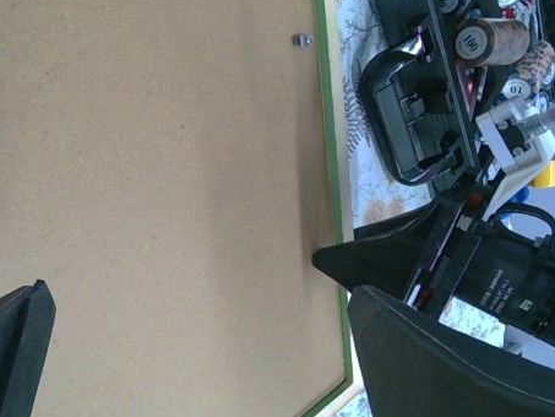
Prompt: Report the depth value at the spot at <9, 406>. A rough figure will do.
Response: about 11cm

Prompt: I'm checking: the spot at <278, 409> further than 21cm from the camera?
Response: yes

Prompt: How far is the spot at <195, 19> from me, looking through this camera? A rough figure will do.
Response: about 31cm

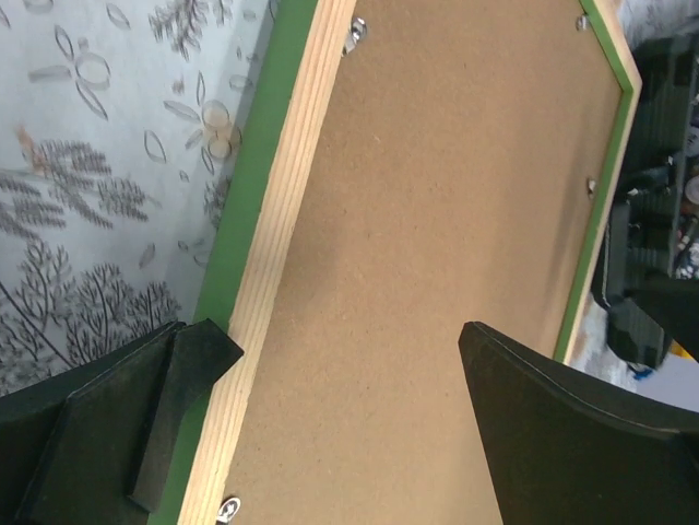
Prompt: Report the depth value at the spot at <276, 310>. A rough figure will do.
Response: about 17cm

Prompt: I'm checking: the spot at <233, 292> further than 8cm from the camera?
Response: yes

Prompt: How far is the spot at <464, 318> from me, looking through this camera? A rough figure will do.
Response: about 28cm

